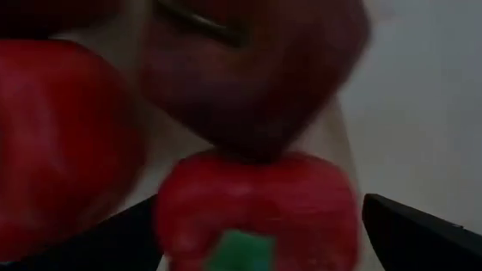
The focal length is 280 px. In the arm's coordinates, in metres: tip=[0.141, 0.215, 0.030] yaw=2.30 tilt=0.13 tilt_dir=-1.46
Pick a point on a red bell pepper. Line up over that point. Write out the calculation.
Red bell pepper: at (251, 213)
Going straight down, the gripper lands at: (269, 204)
Error right in the picture ≈ -0.004 m
Error up in the picture ≈ 0.013 m (measured parallel to the ground, though from here the point appears below the landing spot)
Picture right, in the arm's axes = (cos(yaw), sin(yaw)) = (cos(2.30), sin(2.30)) = (-0.666, 0.746)
Picture up, in the arm's axes = (-sin(yaw), cos(yaw)) = (-0.746, -0.666)
Move = error right · picture right + error up · picture up = -0.004 · (-0.666, 0.746) + 0.013 · (-0.746, -0.666) = (-0.007, -0.012) m
New position = tip + move = (0.141, 0.215) + (-0.007, -0.012) = (0.134, 0.203) m
Length of the move = √((-0.007)² + (-0.012)²) = 0.014 m
Lined up before the move (within 0.02 m)? 0.014 < 0.02, so yes
